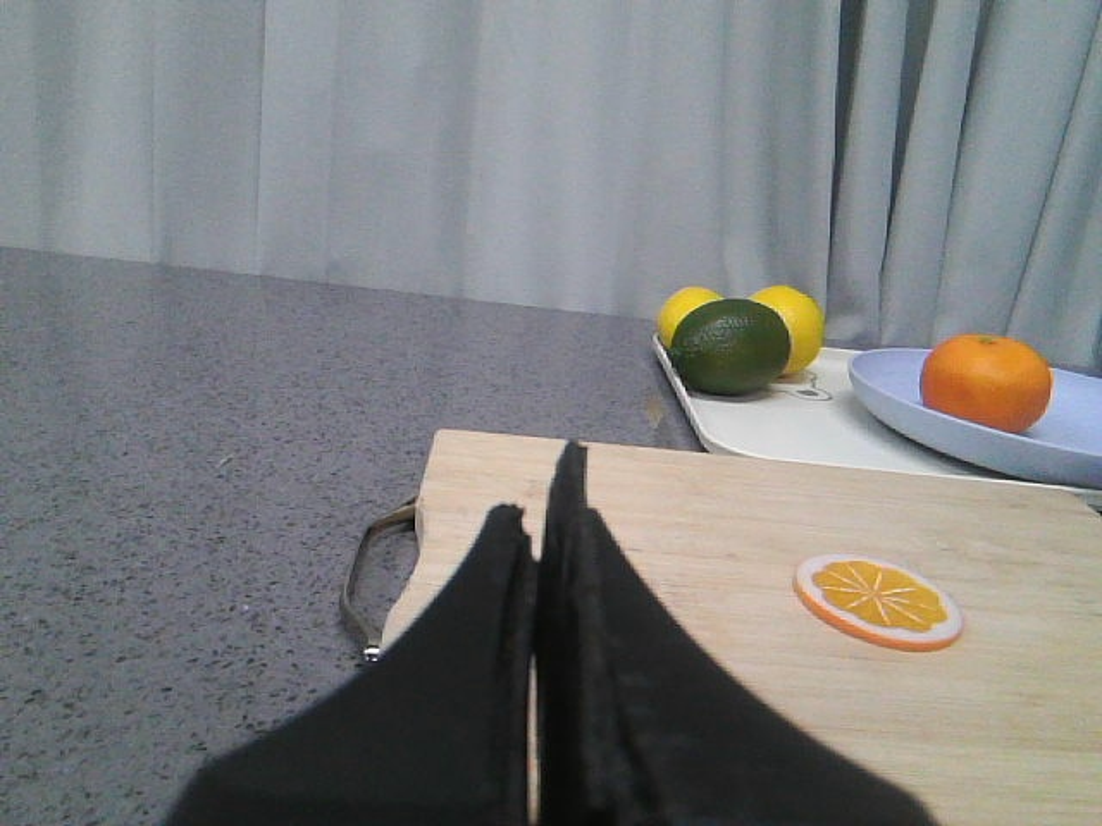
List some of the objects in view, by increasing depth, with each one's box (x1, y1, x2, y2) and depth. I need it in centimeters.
wooden cutting board: [386, 430, 1102, 826]; 25.0 cm
orange slice: [794, 554, 963, 650]; 30.2 cm
light blue plate: [849, 348, 1102, 489]; 45.3 cm
orange fruit: [919, 334, 1052, 434]; 51.3 cm
white tray: [653, 337, 1037, 485]; 56.1 cm
yellow lemon: [749, 286, 825, 375]; 61.0 cm
yellow lemon: [656, 286, 723, 349]; 63.5 cm

